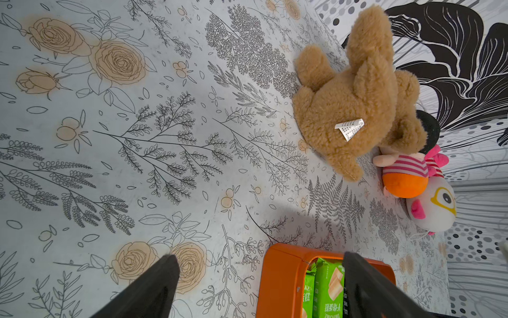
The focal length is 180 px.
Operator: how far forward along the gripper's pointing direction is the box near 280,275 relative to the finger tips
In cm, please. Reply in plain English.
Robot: The forward offset of the box near 280,275 from the gripper's fingertips along the tool axis is 5.0cm.
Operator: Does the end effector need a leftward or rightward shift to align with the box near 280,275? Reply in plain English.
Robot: For alignment with the box near 280,275, the direction of travel is right.
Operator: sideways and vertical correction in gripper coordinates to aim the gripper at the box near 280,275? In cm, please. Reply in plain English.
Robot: To center the box near 280,275 on the tool axis, the gripper moves 2.3cm to the right and 9.3cm down.
